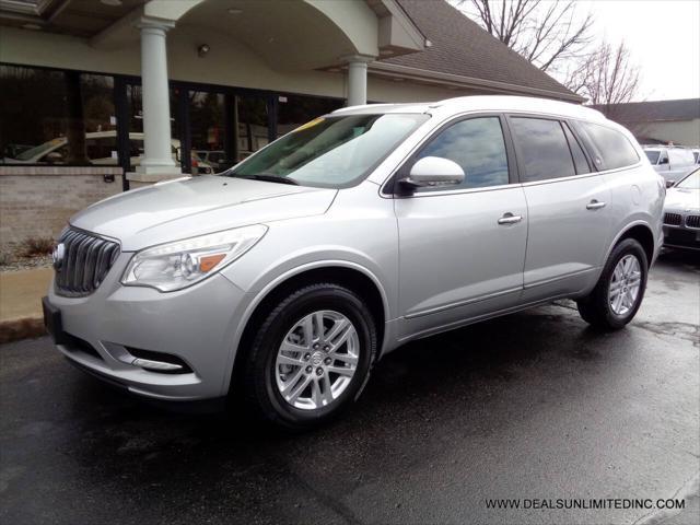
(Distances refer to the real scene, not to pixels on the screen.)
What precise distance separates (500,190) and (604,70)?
3668 centimetres

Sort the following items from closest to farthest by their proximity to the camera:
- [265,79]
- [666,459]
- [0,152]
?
[666,459]
[0,152]
[265,79]

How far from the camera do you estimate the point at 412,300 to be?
3.45m

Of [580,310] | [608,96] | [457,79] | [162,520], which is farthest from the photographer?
[608,96]

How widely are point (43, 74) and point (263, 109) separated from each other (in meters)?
4.10

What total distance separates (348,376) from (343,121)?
6.55ft

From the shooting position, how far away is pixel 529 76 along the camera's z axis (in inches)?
696

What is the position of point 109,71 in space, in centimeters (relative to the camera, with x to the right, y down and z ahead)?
(-392, -311, 930)

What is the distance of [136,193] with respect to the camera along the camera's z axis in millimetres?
3688

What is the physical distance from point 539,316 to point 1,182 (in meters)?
7.83

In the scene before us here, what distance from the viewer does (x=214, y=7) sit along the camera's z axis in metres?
9.03

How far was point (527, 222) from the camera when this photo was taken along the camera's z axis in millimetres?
3975

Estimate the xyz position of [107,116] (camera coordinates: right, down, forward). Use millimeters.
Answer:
(-4040, -2435, 9500)

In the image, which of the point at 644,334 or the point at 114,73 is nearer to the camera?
the point at 644,334

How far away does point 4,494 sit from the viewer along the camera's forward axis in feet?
8.58

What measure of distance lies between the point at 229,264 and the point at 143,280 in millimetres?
406

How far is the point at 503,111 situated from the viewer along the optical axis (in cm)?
411

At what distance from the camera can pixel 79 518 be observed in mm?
2443

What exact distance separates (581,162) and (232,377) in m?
3.26

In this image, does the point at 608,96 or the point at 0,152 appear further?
the point at 608,96

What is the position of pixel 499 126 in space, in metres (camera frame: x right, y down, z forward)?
(1.06, -0.97, 4.06)

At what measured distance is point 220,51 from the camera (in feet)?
34.6

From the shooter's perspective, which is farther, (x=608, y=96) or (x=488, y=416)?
(x=608, y=96)
